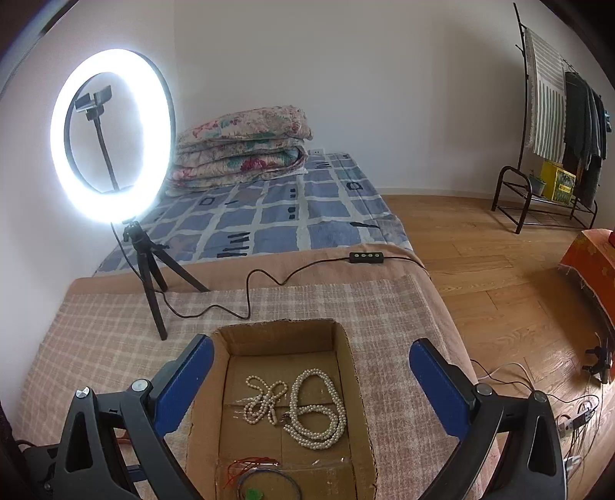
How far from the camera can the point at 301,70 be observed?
3.366 feet

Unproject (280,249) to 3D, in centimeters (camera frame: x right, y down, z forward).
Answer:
(-6.8, -4.3, 55.6)

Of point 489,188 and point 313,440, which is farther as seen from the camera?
point 489,188

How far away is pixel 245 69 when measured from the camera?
999 millimetres

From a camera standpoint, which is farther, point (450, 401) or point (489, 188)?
point (489, 188)

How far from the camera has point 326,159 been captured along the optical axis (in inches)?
48.15

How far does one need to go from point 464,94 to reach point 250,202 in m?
1.577

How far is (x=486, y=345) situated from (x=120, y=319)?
1034mm

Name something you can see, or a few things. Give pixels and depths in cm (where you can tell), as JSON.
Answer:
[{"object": "shallow cardboard box", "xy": [356, 385], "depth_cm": 22.0}, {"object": "shorter pearl strand", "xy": [265, 398]}, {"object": "long pearl necklace", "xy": [319, 414]}, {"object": "dark bangle", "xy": [265, 487]}, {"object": "tripod", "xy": [146, 249], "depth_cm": 32.4}]

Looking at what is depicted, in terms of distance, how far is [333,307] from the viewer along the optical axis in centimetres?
38.4

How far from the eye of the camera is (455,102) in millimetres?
1066

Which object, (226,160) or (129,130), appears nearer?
(129,130)

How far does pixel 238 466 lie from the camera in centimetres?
19.0

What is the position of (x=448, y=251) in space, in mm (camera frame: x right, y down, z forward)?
(674, -77, 1004)

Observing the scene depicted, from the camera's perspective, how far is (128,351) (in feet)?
1.057

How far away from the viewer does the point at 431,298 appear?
37.9 centimetres

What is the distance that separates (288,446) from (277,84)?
1.555 m

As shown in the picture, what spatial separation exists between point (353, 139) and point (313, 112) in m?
0.302
